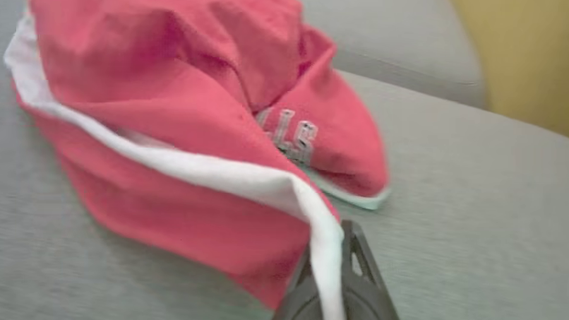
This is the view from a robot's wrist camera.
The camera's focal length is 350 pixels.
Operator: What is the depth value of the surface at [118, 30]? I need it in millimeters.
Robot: 163 millimeters.
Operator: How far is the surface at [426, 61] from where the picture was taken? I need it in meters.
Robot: 0.497 meters.
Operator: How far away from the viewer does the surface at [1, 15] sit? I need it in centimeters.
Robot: 31.7 centimeters.
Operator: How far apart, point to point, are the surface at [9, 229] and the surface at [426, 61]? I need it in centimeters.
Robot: 49.7 centimeters.
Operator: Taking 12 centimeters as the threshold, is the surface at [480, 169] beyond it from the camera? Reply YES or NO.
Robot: YES.
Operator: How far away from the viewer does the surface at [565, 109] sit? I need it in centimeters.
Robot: 43.1 centimeters.
